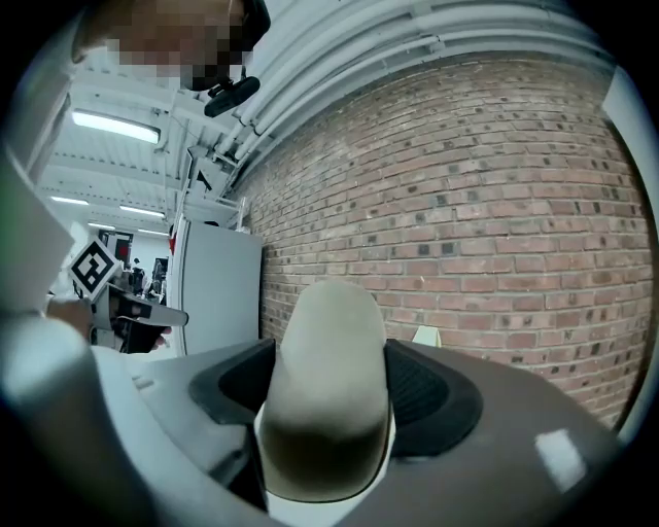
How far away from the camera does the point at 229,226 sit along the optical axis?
1.792 metres

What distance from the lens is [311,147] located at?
38.93 inches

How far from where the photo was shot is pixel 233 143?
1.289m

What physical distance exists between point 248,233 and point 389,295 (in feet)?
3.539

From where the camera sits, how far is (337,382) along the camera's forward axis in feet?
0.219

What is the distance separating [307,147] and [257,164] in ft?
3.301

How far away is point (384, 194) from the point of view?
617mm

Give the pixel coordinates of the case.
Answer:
(326, 412)

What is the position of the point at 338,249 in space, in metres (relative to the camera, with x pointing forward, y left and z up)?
(0.745, -0.047, 0.061)

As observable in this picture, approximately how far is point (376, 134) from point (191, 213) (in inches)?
76.49

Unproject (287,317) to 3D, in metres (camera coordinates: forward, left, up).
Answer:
(0.936, 0.257, -0.351)

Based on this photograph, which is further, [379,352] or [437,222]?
[437,222]

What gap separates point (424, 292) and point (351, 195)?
547 millimetres

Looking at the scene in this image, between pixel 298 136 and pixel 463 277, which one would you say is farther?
pixel 298 136

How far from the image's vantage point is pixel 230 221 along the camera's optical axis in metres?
1.723

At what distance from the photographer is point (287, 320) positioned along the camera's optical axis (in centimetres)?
93.2

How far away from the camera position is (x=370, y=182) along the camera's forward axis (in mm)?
667

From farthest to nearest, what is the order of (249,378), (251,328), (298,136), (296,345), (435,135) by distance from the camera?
(298,136)
(251,328)
(435,135)
(296,345)
(249,378)
